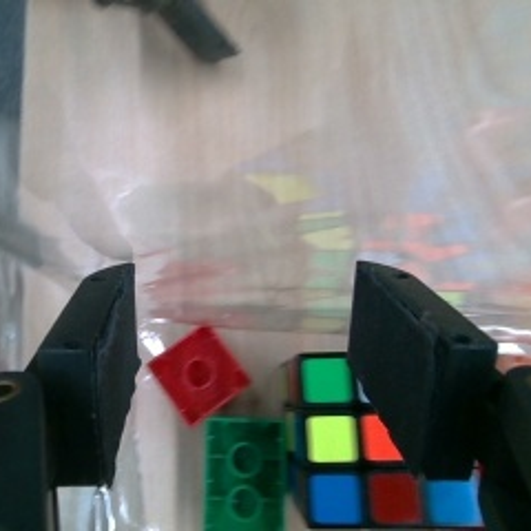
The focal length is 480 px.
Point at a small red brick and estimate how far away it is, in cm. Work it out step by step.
Location: (200, 375)
Edges: (178, 343), (221, 405)
Apparent size = √((221 − 178)² + (405 − 343)²) = 75 px
Real size ≈ 3.1 cm
Depth = focal length × real size / apparent size = 480 × 3.1 / 75 = 19.8 cm
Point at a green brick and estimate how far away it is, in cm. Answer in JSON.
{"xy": [244, 470], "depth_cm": 18.8}
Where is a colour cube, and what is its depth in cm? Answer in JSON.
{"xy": [339, 454], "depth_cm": 15.5}
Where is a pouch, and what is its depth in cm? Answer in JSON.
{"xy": [456, 167], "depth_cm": 23.4}
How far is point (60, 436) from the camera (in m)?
0.07
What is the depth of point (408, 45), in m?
0.25
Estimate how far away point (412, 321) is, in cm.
8.0
